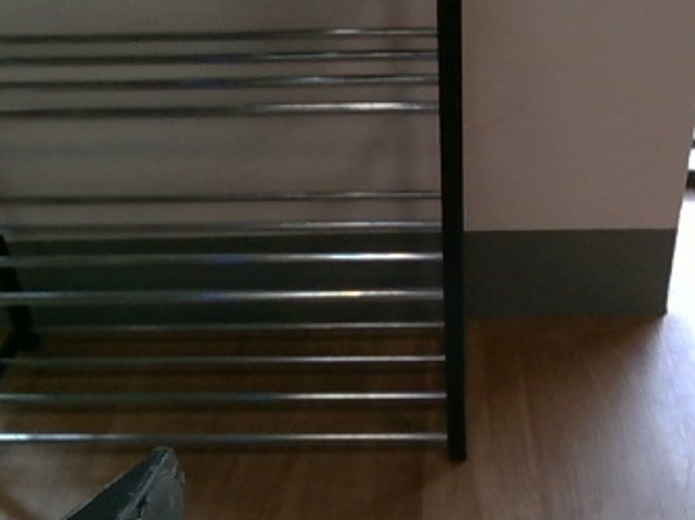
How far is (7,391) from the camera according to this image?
973mm

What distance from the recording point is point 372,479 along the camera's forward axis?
821 millimetres

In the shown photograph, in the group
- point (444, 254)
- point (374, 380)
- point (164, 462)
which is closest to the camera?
point (164, 462)

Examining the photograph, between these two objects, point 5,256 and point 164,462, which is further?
point 5,256

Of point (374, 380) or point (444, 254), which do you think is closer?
point (444, 254)

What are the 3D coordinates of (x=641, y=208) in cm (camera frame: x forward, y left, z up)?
(94.4, -34.3, 6.1)

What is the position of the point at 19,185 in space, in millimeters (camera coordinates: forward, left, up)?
(994, 362, 82)

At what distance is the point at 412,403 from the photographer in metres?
0.908

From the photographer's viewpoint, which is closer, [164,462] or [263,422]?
[164,462]

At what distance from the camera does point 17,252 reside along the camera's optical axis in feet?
3.354

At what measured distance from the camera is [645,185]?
92.8 centimetres

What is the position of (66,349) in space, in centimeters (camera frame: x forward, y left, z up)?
(103.9, 32.9, -10.7)

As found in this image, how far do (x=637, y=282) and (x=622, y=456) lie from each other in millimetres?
261

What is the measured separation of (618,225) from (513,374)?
0.215 metres

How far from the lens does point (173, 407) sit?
3.063 feet

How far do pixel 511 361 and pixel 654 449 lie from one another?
0.663 feet

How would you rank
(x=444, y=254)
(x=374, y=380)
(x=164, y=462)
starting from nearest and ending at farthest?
(x=164, y=462)
(x=444, y=254)
(x=374, y=380)

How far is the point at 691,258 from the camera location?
1.147 m

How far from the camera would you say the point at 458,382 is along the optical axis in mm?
784

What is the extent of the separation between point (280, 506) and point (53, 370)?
0.351 m

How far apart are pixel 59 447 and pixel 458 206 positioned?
0.492 meters

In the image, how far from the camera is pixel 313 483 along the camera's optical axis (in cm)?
82.3

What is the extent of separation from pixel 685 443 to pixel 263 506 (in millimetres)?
430
